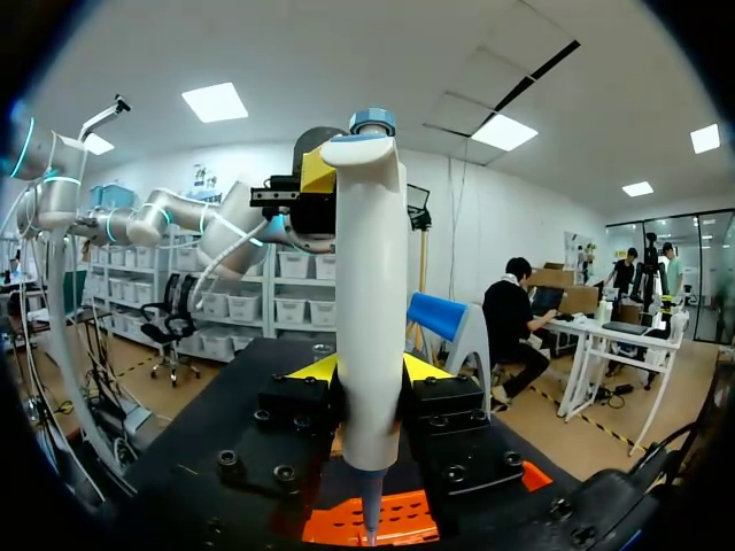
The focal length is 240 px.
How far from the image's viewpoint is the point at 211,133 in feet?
7.111

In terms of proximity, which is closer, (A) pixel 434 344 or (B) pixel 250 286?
(B) pixel 250 286

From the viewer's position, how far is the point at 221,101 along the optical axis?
1581mm

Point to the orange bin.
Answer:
(332,526)

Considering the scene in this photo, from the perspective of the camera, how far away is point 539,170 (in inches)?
108.42

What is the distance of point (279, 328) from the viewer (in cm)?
224.8

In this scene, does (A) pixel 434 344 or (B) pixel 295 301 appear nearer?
(B) pixel 295 301

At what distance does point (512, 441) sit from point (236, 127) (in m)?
3.285

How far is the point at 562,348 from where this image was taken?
2.339 meters

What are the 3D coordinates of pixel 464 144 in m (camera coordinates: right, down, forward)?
(1.120, -1.505, 2.518)

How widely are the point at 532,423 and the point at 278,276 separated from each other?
8.224ft

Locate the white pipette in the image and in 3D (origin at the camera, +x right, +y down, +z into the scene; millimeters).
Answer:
[371,287], at (0, 6, 81)

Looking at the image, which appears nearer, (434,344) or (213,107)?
(213,107)

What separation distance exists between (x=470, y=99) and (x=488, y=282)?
226.0cm

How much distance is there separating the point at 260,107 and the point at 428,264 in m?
2.585

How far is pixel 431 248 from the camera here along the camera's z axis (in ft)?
9.312

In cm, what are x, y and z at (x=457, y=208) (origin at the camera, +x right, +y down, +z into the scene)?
(109.6, -76.7, 291.5)

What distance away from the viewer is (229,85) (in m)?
1.391

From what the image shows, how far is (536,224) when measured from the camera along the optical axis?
315.8cm
